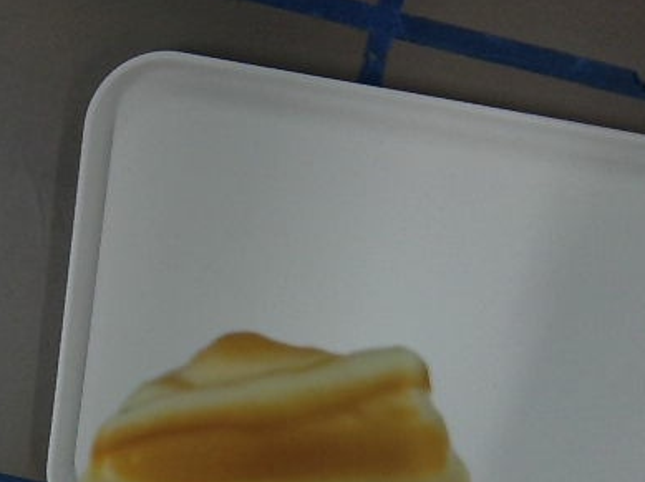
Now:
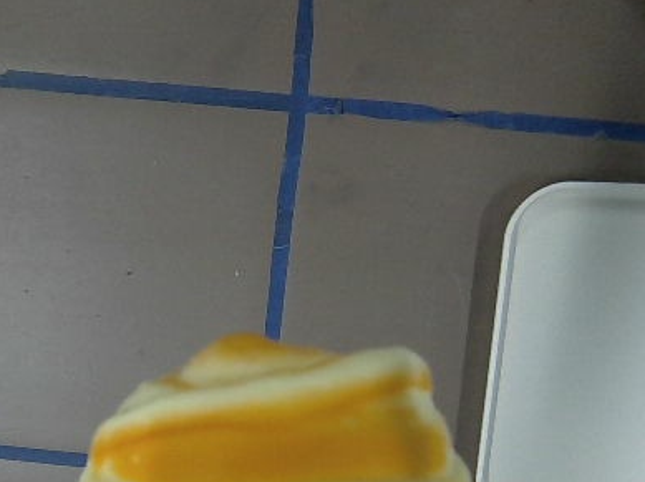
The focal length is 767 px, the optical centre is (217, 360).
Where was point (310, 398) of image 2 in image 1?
moved
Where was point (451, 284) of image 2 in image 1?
[24, 186]
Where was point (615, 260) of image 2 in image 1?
[248, 182]
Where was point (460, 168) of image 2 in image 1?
[35, 14]
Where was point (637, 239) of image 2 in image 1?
[279, 155]
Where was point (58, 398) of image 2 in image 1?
out of view
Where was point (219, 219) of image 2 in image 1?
out of view
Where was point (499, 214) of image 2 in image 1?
[91, 92]
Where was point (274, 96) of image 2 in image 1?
out of view
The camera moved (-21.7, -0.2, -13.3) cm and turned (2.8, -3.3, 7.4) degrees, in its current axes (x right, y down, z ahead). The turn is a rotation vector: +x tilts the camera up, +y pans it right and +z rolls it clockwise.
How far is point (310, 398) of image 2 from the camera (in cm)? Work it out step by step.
Match in image 1: it moved, so can't triangulate
Estimated depth ≈ 12.6 cm
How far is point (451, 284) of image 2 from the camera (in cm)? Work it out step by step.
Match in image 1: (24, 186)
Lens distortion: small
With the camera's turn undone = (24, 186) rotated by (-2.8, 3.3, -7.4) degrees = (54, 250)
Parallax in x = 54 - 451 = -397 px
Pixels from centre = 54 - 217 = -163 px
Depth = (focal length · move right - pixels from centre · move ahead) / parallax = (767 · (-21.7) - (-163) · (-13.3)) / (-397) = (-16643.9 - 2167.9) / (-397) = -18811.8 / (-397) = 47.4 cm
